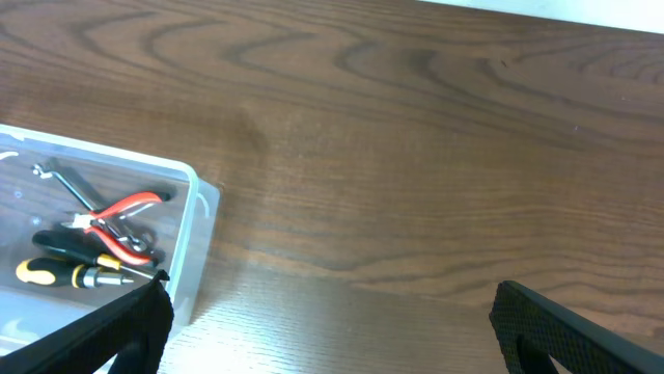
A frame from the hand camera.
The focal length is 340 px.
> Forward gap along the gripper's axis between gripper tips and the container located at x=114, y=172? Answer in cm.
29.2
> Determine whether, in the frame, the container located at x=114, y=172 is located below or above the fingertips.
Above
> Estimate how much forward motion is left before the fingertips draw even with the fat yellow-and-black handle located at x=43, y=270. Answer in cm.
21.2
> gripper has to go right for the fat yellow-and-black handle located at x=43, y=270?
No
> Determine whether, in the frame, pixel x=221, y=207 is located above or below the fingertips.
Above
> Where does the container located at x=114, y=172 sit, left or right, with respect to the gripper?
left
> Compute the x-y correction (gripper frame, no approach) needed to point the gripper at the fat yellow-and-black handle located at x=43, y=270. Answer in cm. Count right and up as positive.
[-30.7, -15.9]
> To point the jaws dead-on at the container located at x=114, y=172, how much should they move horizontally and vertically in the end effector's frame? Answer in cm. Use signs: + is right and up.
[-25.5, -7.9]
